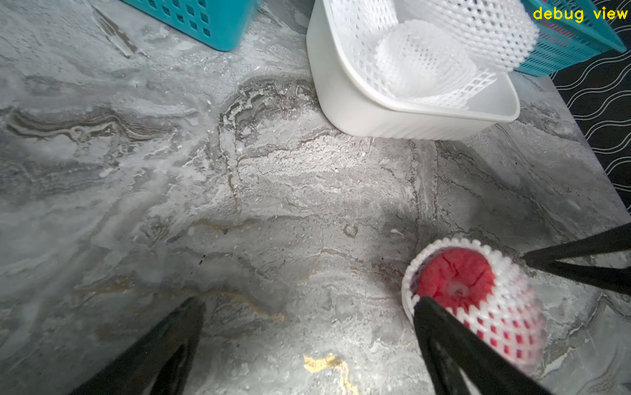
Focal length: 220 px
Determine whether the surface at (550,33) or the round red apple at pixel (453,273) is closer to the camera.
the round red apple at pixel (453,273)

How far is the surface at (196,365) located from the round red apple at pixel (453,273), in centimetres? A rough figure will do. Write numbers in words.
seventeen centimetres

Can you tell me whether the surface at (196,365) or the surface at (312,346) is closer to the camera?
the surface at (196,365)

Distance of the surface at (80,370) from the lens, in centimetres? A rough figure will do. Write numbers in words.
eleven centimetres

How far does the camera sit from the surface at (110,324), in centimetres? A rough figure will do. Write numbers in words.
twelve centimetres

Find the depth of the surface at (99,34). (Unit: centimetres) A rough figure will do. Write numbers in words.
seventeen centimetres

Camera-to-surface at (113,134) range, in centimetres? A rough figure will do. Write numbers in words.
fifteen centimetres

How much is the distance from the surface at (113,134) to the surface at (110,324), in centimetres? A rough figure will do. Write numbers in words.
eleven centimetres

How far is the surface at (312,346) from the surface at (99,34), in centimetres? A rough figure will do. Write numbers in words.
twenty-seven centimetres

